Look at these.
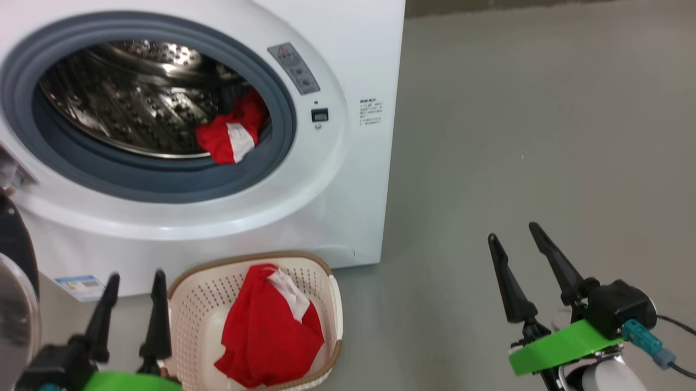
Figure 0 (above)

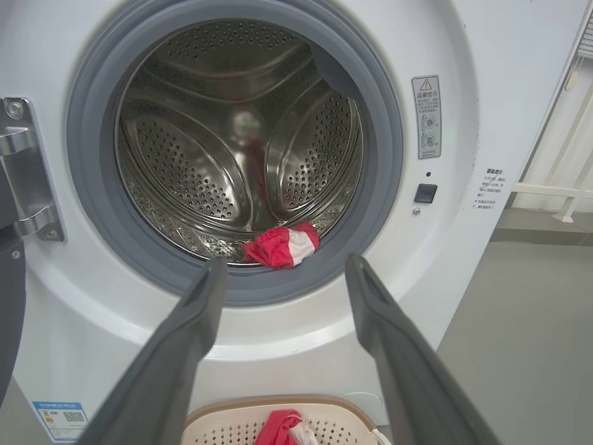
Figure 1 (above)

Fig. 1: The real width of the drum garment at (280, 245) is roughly 5.8 centimeters.
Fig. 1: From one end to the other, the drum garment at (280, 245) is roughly 11.6 centimeters.
